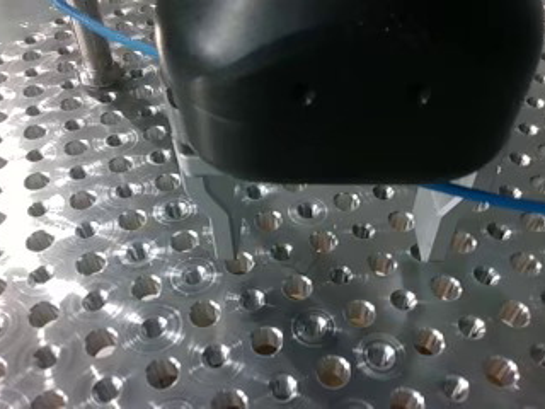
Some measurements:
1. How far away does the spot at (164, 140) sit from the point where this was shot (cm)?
~20.1 cm
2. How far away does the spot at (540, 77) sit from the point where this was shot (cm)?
~23.2 cm
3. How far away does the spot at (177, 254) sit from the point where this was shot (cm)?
~16.4 cm
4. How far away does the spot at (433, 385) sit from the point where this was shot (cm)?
~13.3 cm
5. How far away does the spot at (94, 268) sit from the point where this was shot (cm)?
~16.3 cm
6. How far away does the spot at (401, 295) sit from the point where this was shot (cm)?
~15.4 cm
